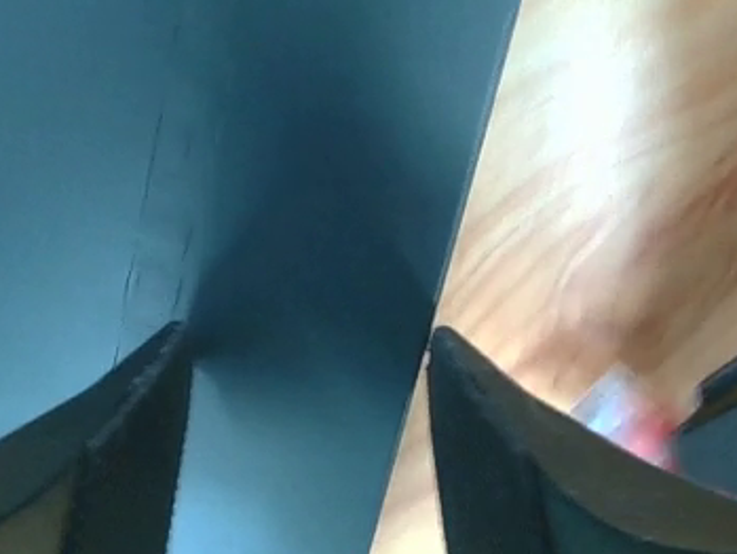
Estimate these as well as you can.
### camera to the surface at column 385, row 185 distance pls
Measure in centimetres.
Its depth is about 14 centimetres.

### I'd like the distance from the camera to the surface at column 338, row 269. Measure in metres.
Estimated at 0.15 metres.

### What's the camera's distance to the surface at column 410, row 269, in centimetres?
About 15 centimetres from the camera.

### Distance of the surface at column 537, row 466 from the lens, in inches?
I'd say 3 inches.

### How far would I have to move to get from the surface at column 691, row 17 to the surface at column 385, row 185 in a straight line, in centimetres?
7 centimetres or so.

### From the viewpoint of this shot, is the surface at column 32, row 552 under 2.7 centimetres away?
No

